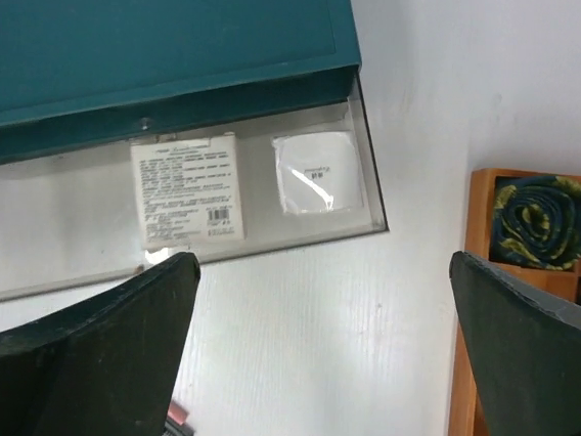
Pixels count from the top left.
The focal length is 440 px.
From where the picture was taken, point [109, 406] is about 9.4 cm away.
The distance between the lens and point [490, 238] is 37.4 cm.
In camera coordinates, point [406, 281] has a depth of 42.9 cm.
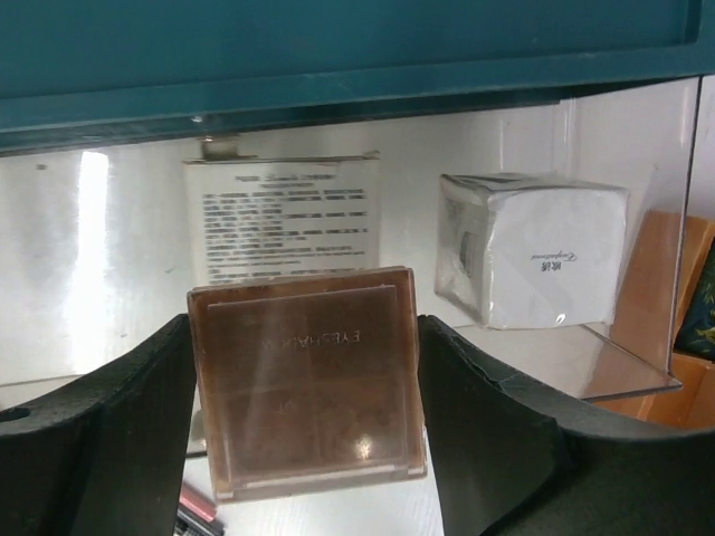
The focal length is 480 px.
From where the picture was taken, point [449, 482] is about 11.2 cm away.
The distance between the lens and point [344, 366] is 14.4 cm.
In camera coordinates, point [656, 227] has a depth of 34.5 cm.
